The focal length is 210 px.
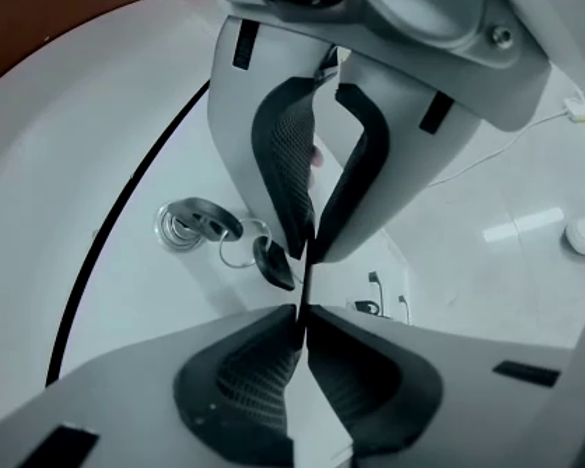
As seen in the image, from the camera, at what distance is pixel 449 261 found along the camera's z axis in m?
0.47

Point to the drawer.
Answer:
[10,267]

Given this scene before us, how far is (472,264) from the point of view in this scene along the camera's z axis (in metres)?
0.45

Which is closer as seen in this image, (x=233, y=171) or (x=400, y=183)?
(x=400, y=183)

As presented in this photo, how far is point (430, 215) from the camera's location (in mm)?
520

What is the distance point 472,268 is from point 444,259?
0.08m

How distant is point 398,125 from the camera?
70mm

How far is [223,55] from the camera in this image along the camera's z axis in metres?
0.07

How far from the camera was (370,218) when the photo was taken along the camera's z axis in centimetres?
10.6

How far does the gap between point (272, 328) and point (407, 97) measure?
0.10m

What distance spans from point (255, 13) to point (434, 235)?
603 mm

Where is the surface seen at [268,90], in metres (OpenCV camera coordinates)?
(-0.011, -0.061, 0.077)

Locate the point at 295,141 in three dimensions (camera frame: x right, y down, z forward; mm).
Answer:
(2, -52, 111)

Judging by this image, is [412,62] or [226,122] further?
[226,122]

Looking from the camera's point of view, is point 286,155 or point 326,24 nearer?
point 326,24

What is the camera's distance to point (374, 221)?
107 millimetres

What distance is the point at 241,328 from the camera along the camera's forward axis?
6.9cm
